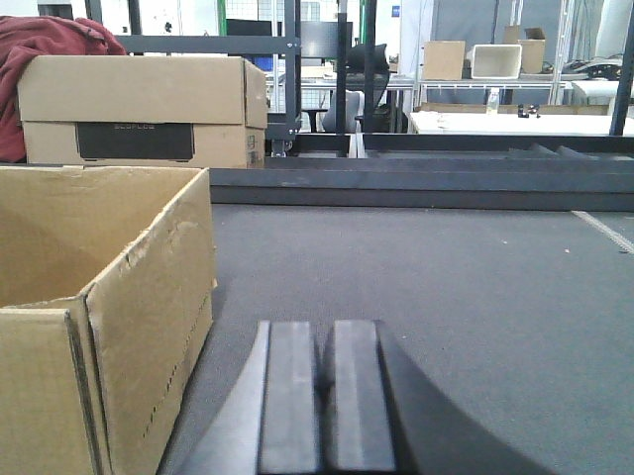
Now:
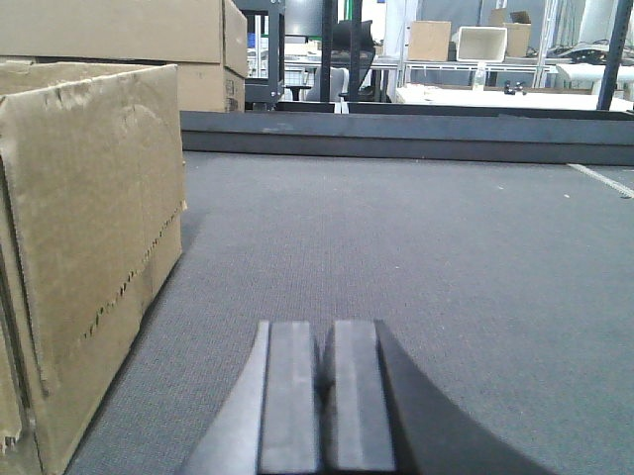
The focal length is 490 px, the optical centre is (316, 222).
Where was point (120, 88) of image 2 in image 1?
[167, 220]
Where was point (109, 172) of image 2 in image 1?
[160, 295]
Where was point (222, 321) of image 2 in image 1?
hidden
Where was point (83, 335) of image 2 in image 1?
[142, 436]
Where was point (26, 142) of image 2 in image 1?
[107, 310]
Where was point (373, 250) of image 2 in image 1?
[383, 318]
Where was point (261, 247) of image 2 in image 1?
[282, 316]
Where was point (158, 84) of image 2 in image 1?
[194, 196]
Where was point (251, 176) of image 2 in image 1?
[272, 232]
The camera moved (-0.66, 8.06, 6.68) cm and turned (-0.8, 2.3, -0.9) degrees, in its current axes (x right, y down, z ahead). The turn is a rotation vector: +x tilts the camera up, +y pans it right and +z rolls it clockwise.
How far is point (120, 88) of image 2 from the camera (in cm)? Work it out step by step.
Match in image 1: (167, 220)
Lens distortion: small
Corrected for the turn = (167, 220) rotated by (0.8, -2.3, 0.9) degrees = (145, 211)
Shift in y = 211 - 88 = 123 px
Pixels from centre = 211 - 222 = -11 px
Depth = (focal length * move down - pixels from centre * move ahead) / shift = (490 * 8.06 - (-11) * 6.68) / 123 = (3949.4 - (-73.48)) / 123 = 4022.88 / 123 = 32.7 cm
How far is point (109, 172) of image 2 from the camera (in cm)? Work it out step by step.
Match in image 1: (160, 295)
Lens distortion: small
Corrected for the turn = (160, 295) rotated by (0.8, -2.3, 0.9) degrees = (137, 286)
Shift in y = 286 - 172 = 114 px
Pixels from centre = 286 - 222 = 64 px
Depth = (focal length * move down - pixels from centre * move ahead) / shift = (490 * 8.06 - 64 * 6.68) / 114 = (3949.4 - 427.52) / 114 = 3521.88 / 114 = 30.9 cm
